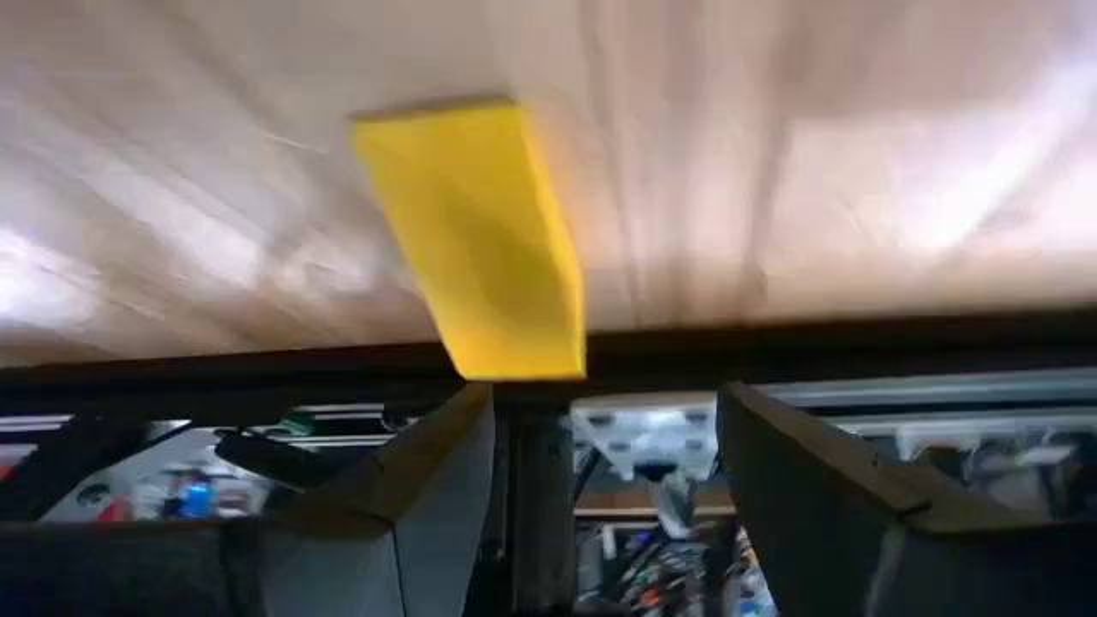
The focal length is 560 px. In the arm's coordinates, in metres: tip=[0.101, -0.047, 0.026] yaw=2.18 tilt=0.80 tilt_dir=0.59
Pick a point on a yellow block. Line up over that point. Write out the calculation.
Yellow block: at (472, 232)
Spot straight below the gripper: (609, 233)
Gap right in the picture ≈ -0.028 m
Gap up in the picture ≈ 0.019 m
Picture right, in the arm's axes = (cos(yaw), sin(yaw)) = (cos(2.18), sin(2.18)) = (-0.572, 0.820)
Picture up, in the arm's axes = (-sin(yaw), cos(yaw)) = (-0.820, -0.572)
Move = gap right * picture right + gap up * picture up = -0.028 * (-0.572, 0.820) + 0.019 * (-0.820, -0.572) = (0.000, -0.034) m
Goal = tip + move = (0.101, -0.047) + (0.000, -0.034) = (0.101, -0.081) m
Length of the move = sqrt(0.000^2 + (-0.034)^2) = 0.034 m
Lined up to begin with (within 0.02 m)? 0.034 >= 0.02, so no
